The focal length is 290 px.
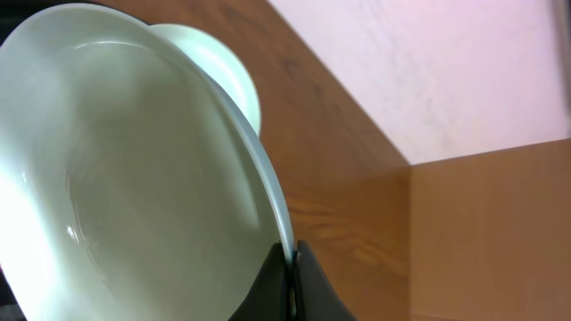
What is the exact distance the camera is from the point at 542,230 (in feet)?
1.968

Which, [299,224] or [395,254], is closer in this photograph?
[299,224]

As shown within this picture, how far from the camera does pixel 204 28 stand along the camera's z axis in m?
0.406

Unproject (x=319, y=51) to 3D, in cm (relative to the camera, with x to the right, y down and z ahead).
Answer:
(7.7, -22.4, 59.9)

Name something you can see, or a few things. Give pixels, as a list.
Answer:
- pale blue-green plate (134, 178)

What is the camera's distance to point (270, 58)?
50.1cm

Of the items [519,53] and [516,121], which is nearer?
[519,53]

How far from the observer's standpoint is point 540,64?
1.726 ft

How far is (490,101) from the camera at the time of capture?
2.022 feet

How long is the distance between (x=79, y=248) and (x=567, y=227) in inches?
31.79

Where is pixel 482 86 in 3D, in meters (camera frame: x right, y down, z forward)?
(0.409, -0.150, 0.588)

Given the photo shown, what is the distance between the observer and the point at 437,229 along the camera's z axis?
734 mm

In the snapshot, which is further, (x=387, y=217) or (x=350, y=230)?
(x=387, y=217)

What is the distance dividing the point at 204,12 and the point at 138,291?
386mm

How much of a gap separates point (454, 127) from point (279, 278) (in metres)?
0.774

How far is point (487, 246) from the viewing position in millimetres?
648

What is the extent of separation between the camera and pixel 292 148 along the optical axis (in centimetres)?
49.5

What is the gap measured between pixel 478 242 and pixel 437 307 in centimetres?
17.5
